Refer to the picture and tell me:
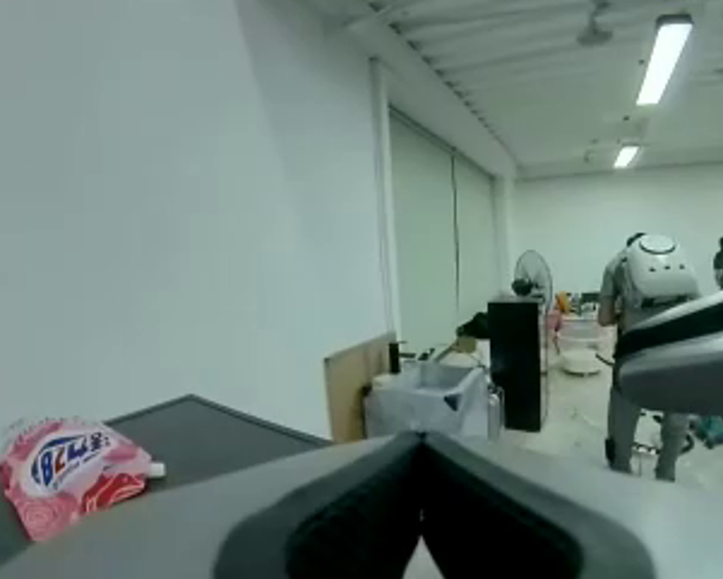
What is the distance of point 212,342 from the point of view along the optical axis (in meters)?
1.20

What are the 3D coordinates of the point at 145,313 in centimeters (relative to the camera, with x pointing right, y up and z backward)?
(-63.0, -7.8, -100.8)

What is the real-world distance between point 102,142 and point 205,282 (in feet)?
1.71

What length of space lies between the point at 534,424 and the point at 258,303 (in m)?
2.31

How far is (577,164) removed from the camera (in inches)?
168.75

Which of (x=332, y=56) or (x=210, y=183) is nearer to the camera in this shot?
(x=210, y=183)

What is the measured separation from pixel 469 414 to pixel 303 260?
3.560 ft

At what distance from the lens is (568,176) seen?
453.4 centimetres

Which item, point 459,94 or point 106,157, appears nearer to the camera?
point 106,157

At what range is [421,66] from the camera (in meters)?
2.34

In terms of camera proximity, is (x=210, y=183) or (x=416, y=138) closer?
(x=210, y=183)

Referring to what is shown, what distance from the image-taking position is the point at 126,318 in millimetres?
961

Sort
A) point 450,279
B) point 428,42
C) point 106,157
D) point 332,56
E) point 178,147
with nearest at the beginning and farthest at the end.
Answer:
point 106,157
point 178,147
point 332,56
point 428,42
point 450,279

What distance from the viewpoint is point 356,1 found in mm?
1639

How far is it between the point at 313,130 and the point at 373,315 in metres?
1.02

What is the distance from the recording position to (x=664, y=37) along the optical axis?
1246mm

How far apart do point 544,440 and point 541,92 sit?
9.838ft

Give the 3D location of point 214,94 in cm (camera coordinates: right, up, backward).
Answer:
(-53.3, 66.8, -114.7)

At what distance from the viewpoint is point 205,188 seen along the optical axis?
3.789ft

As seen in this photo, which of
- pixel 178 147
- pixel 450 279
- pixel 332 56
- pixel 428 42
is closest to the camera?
pixel 178 147

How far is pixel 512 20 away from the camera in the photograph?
1777 millimetres

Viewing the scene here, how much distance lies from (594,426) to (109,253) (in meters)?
3.19

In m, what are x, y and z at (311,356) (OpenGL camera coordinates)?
(-0.222, -0.295, -1.598)
